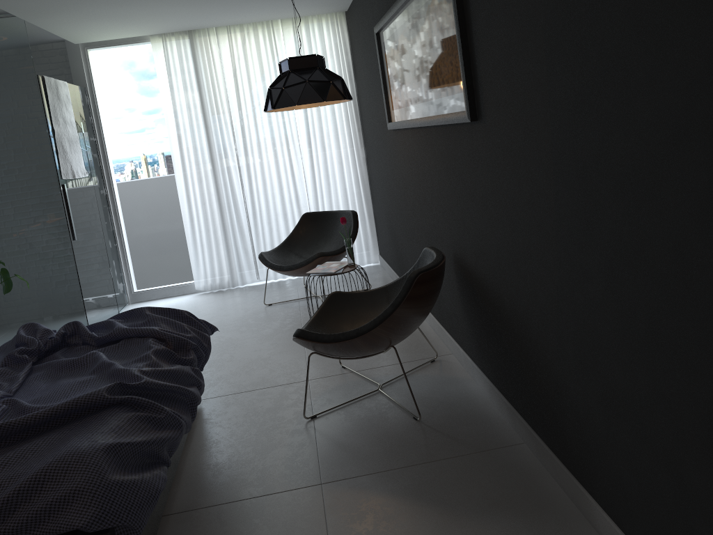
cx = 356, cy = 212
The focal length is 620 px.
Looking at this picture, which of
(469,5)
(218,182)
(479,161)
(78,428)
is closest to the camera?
(78,428)

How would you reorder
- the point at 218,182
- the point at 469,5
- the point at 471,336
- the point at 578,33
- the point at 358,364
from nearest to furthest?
1. the point at 578,33
2. the point at 469,5
3. the point at 471,336
4. the point at 358,364
5. the point at 218,182

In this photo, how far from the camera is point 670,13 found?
1.24 m

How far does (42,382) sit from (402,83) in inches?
100

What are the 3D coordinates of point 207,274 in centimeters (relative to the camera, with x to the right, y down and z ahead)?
(-146, 60, 602)

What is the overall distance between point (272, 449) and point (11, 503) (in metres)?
1.20

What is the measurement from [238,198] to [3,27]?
94.5 inches

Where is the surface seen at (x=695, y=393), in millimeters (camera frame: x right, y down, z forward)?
(747, 400, 1357)

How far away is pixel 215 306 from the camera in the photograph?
18.0 ft

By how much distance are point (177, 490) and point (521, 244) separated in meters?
1.73

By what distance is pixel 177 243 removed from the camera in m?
6.08

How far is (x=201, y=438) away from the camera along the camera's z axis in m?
2.99

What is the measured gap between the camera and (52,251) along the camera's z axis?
4.73 meters

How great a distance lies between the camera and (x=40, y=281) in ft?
15.6

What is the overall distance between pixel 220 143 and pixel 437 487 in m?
4.29

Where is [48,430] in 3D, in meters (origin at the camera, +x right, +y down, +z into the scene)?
(-1.06, 0.74, 2.11)

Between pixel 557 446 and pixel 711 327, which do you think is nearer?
pixel 711 327

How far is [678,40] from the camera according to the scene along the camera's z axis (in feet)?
4.04

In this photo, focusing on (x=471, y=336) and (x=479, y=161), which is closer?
(x=479, y=161)

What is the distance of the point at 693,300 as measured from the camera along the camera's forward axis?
51.7 inches

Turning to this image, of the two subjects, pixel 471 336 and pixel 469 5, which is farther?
pixel 471 336

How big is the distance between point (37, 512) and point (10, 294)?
3441 mm

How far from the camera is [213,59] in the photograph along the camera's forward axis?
18.9 ft
